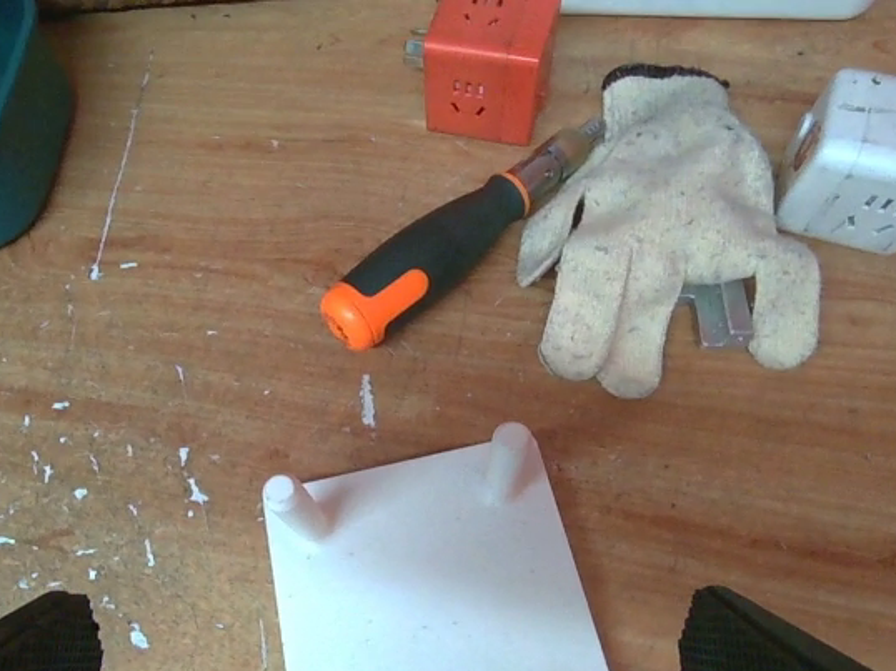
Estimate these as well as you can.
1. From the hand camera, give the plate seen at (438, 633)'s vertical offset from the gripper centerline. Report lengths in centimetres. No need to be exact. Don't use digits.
down twelve centimetres
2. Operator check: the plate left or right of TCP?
right
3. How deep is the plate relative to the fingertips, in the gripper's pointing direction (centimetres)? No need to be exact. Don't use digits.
eleven centimetres
